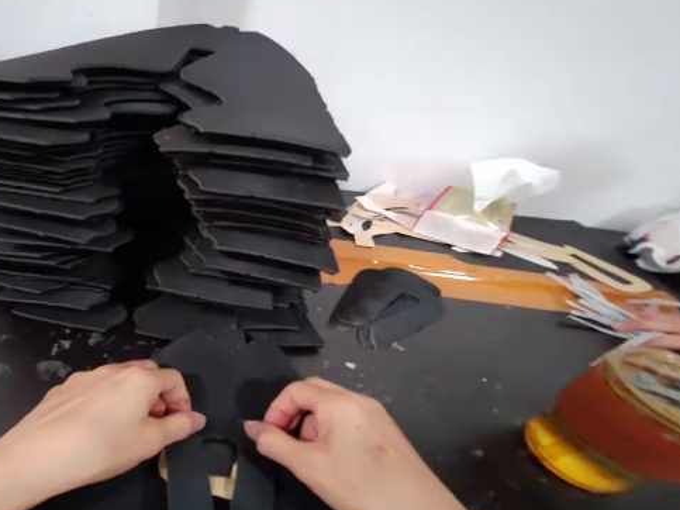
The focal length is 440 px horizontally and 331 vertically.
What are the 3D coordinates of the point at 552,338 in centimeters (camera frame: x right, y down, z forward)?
(20.6, 11.3, 53.6)

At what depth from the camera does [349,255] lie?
56.6 cm

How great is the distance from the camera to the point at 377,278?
0.54m

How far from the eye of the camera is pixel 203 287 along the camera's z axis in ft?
1.05

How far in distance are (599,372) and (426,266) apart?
274 millimetres

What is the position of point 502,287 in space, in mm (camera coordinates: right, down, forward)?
(179, 51, 598)

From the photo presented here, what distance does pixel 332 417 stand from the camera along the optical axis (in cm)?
26.8

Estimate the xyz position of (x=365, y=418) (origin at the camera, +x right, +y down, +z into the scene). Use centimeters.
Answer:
(1.2, 12.3, 26.8)

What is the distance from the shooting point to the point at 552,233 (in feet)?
2.61

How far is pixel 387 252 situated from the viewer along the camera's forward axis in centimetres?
59.4

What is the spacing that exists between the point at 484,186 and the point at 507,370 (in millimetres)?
292

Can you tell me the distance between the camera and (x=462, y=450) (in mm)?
366

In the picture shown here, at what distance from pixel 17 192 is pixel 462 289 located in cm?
48.5

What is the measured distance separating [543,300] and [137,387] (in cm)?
49.5

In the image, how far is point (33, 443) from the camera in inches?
7.15

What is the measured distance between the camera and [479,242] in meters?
0.63
